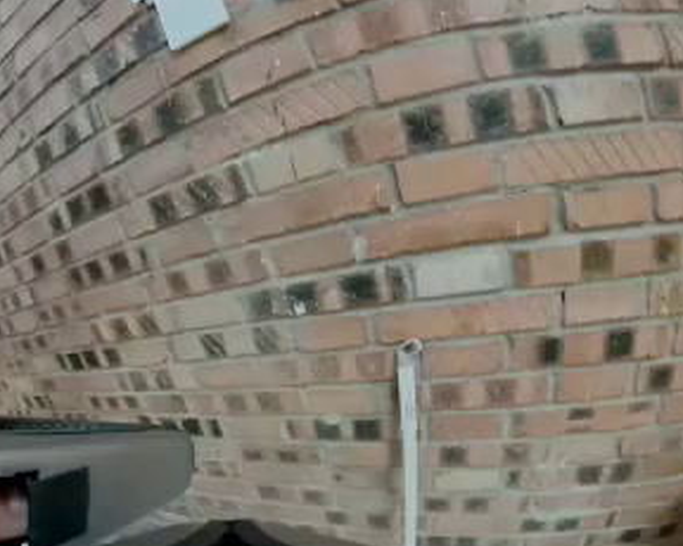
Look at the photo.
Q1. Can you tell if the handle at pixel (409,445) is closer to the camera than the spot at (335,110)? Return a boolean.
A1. false

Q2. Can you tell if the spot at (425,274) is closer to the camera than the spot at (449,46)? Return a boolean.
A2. false

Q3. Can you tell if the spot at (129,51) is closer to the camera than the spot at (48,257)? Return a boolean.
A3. true

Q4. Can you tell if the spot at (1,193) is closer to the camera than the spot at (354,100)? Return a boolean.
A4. false

